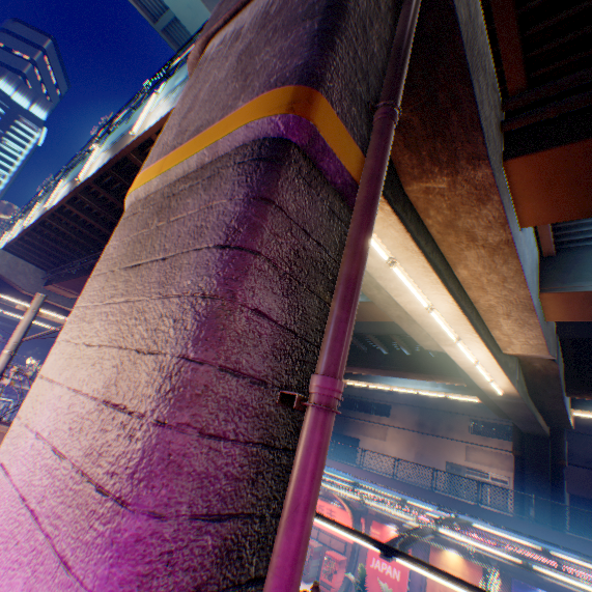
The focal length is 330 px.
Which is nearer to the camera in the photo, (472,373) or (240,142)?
(240,142)

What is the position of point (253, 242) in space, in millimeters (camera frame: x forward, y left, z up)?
(2303, 291, 368)

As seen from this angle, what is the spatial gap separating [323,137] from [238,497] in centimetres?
270

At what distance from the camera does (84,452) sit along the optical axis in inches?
86.1

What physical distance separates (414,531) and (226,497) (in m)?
9.11

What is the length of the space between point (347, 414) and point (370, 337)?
28959mm

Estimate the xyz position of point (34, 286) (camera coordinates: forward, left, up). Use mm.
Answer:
(26749, 20565, 693)

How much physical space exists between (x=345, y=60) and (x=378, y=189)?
1254mm

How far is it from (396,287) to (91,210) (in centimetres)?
1537

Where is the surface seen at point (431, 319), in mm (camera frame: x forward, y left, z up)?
(9570, -3973, -709)

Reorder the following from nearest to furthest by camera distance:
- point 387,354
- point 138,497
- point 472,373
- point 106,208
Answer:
point 138,497 < point 472,373 < point 106,208 < point 387,354

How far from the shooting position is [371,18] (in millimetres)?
3477

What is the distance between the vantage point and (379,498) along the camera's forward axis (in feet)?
64.8

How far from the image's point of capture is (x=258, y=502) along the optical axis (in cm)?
216

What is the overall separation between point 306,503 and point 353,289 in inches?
56.9

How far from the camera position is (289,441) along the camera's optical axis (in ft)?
7.90

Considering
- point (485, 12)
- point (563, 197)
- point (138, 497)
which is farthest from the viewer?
point (563, 197)

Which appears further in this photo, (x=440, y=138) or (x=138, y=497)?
(x=440, y=138)

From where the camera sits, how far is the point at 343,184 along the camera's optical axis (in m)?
3.03

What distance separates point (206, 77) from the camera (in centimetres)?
451

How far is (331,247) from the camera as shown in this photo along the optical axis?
2.93m

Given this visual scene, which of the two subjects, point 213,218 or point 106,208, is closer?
point 213,218

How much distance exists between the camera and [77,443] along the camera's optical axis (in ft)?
7.58
